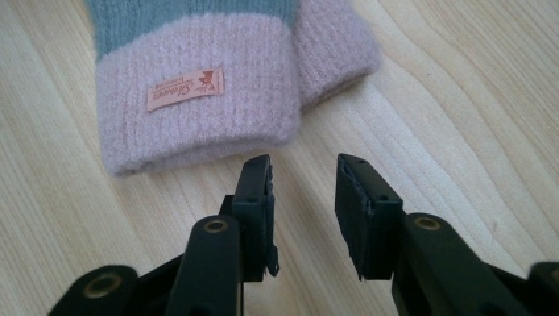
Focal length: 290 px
- In three-dimensional space, how far apart are the small orange label located at 185,90 and the surface at 56,225?
- 8.9 centimeters
- How far off is the small orange label located at 185,90 from whoever took this picture?
- 10.2 centimeters
- Length of the straight line joining the surface at 231,29 and the surface at 168,194?
- 7.5 centimeters
- I'd like the distance from the camera to the surface at 386,260.
- 7.5 centimeters
